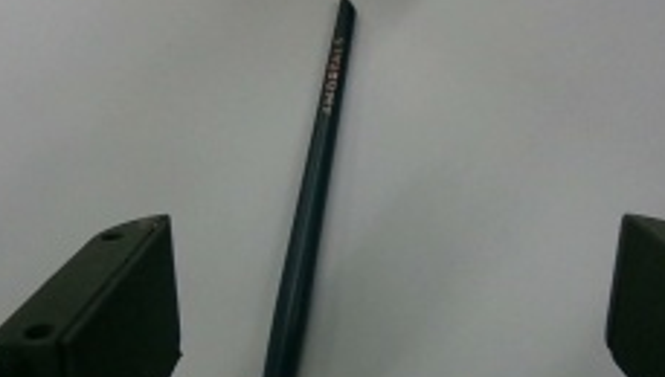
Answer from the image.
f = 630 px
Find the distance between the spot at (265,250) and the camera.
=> ~156 millimetres.
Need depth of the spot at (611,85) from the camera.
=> ~168 millimetres.
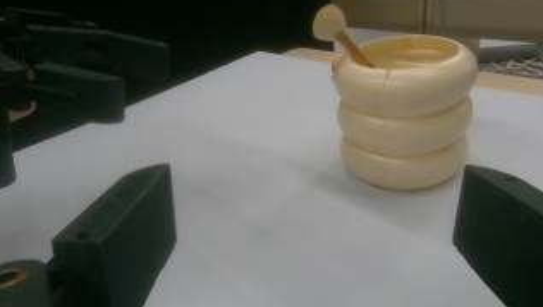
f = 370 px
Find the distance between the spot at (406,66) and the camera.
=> ~312 millimetres.
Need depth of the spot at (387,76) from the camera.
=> ~244 millimetres.
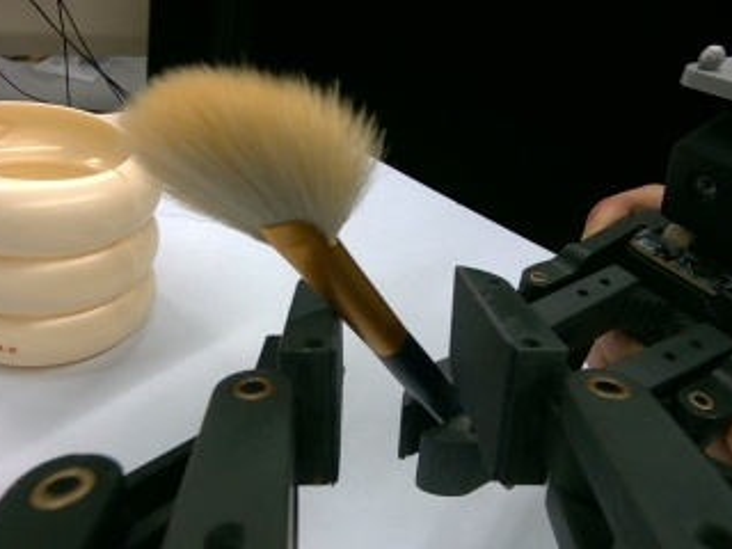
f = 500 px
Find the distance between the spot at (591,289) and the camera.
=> ~161 millimetres.
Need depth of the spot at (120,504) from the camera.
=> ~60 millimetres.
